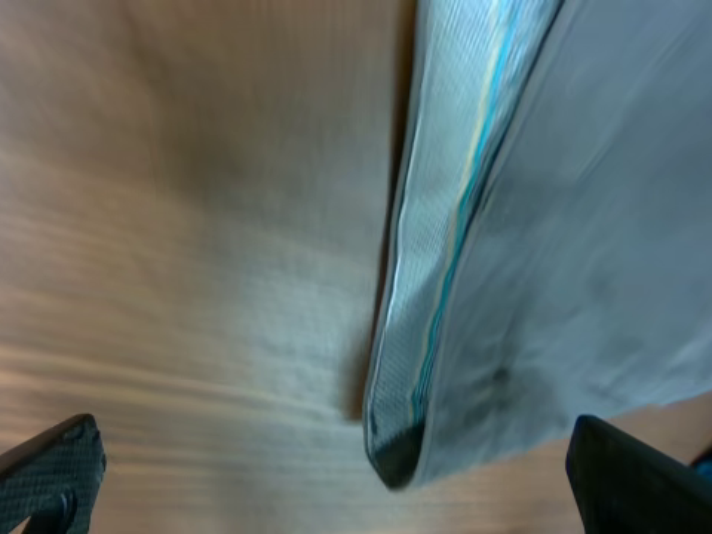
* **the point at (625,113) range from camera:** 16 cm
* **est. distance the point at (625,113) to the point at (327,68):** 11 cm
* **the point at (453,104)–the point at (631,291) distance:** 15 cm
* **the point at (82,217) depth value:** 11 cm
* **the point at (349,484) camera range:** 22 cm
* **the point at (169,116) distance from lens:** 10 cm
